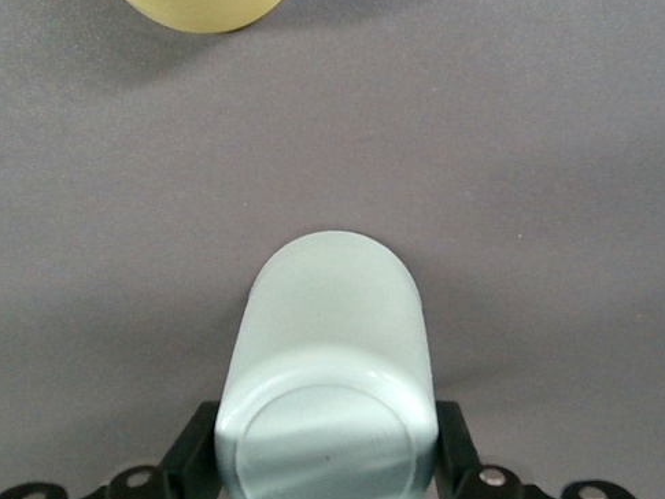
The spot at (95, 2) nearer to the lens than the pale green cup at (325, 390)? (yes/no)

No.

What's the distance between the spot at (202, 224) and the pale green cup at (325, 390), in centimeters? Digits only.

10.2

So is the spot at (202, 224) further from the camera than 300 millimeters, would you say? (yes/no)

No.

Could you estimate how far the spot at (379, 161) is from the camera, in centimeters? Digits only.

19.7

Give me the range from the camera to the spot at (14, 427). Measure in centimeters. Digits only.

22.2

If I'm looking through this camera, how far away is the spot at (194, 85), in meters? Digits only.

0.192

